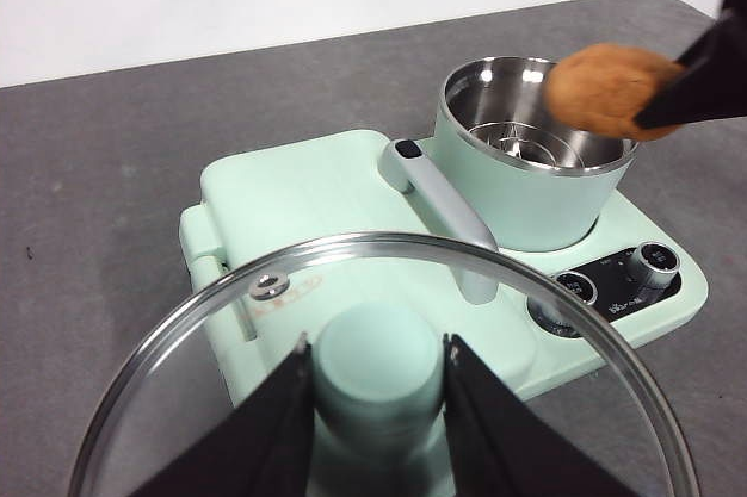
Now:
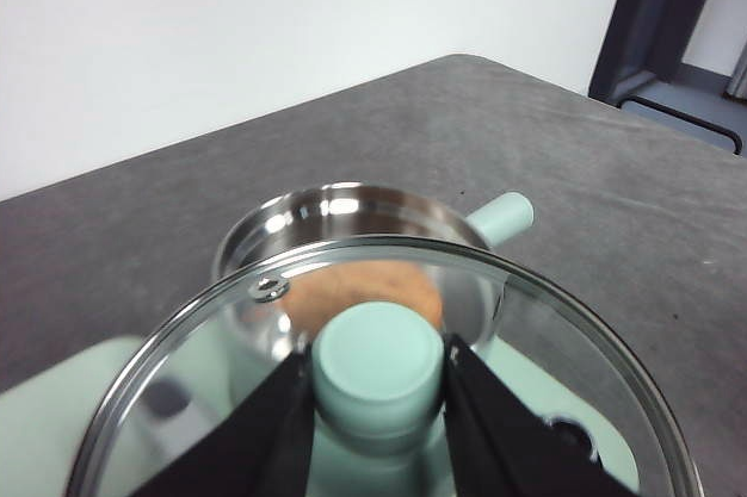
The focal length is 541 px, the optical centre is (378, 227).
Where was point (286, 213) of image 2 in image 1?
[494, 72]
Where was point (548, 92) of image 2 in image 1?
hidden
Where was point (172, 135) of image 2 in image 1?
[388, 20]
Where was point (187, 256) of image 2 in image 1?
[393, 110]
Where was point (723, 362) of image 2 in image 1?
out of view
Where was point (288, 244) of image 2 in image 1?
[487, 94]
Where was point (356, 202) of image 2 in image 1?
[542, 74]
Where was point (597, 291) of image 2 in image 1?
[721, 203]
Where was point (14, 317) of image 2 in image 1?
[280, 122]
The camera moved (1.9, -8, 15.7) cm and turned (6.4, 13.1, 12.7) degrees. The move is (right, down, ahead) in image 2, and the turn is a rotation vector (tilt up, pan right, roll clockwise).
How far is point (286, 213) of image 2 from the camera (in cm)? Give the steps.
Same point in image 1: (494, 72)
Lens distortion: small
With the camera's turn undone = (494, 72) rotated by (-6.4, -13.1, -12.7) degrees = (339, 130)
Parallax in y = 130 − 213 = -83 px
Pixels from centre = 130 − 227 = -97 px
Depth = (focal length × move down − pixels from centre × move ahead) ÷ parallax = (541 × (-8) − (-97) × 15.7) ÷ (-83) = (-4328 − (-1522.9)) ÷ (-83) = -2805.1 ÷ (-83) = 33.8 cm
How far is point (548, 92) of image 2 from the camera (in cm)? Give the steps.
Same point in image 1: hidden, so can't triangulate
Depth ≈ 85.0 cm
